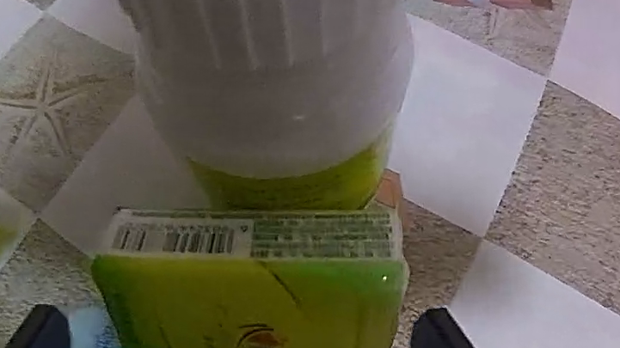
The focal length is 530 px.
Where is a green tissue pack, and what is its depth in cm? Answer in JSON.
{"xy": [250, 306], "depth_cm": 10.4}
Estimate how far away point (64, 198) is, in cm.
16.8
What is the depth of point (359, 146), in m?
0.100
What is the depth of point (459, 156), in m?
0.155
